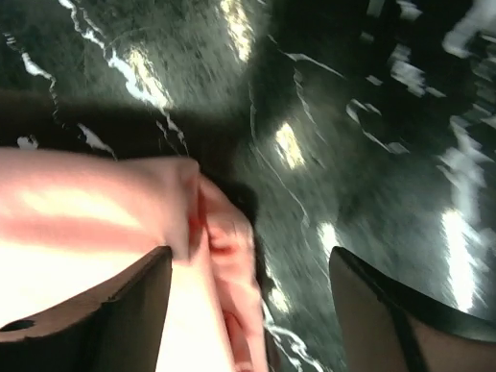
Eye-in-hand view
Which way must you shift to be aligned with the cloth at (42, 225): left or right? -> The cloth at (42, 225)? left.
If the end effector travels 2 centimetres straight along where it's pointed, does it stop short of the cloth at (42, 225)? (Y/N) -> N
